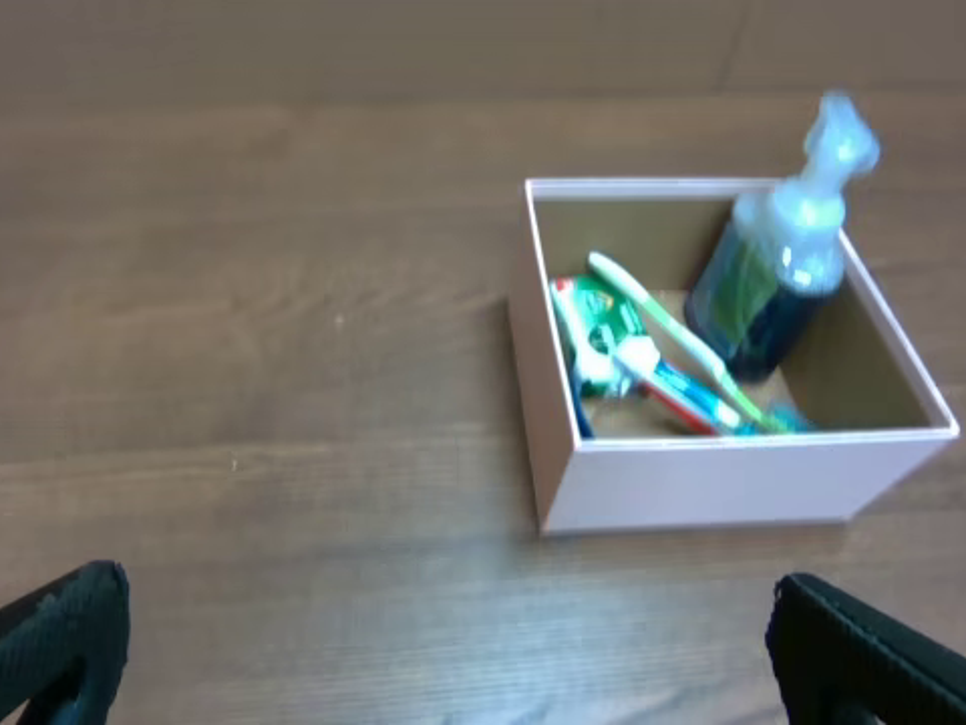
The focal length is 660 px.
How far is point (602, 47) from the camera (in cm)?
61.1
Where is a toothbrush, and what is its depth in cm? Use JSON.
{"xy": [610, 272], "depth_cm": 44.4}
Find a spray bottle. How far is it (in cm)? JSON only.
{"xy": [771, 272], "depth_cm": 37.4}
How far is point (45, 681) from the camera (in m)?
0.076
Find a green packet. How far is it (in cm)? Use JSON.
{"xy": [598, 321], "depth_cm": 43.1}
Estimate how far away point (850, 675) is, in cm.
7.8
